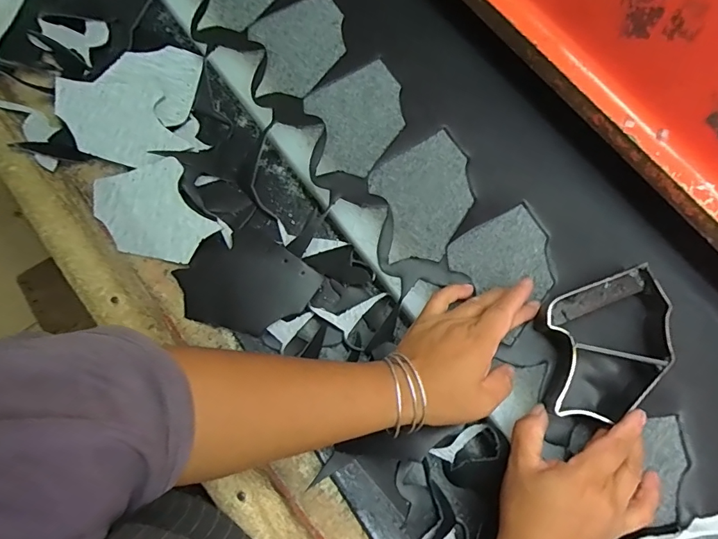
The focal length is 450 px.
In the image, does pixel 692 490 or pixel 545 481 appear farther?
pixel 692 490

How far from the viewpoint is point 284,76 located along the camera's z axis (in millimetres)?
480

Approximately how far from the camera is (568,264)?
42.5cm

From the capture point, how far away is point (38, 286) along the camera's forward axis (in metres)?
1.257

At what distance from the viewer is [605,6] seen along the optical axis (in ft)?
1.149

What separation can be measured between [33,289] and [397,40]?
125.1cm

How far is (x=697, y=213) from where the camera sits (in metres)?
0.373

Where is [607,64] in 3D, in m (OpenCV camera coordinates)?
(0.216, -0.178, 0.381)

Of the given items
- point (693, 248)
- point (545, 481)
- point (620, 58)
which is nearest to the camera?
point (545, 481)

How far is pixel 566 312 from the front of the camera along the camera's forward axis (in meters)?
0.393

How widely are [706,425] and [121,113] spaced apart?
0.642 m

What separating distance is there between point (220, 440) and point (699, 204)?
0.417 m

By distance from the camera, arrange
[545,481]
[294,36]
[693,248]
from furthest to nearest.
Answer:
[294,36] > [693,248] > [545,481]

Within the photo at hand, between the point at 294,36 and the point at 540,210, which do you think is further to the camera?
the point at 294,36

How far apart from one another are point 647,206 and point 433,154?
0.214 metres

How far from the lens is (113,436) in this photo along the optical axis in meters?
0.223

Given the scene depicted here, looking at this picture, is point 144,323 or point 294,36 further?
point 294,36

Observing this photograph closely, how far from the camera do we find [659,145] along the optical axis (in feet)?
1.229

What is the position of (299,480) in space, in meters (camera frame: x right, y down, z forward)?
(-0.052, 0.187, 0.397)

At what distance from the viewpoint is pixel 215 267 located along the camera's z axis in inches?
17.31

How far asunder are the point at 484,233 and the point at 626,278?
133mm

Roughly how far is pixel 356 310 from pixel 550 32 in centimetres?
31.3

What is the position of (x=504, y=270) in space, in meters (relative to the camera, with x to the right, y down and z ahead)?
(0.140, 0.001, 0.425)
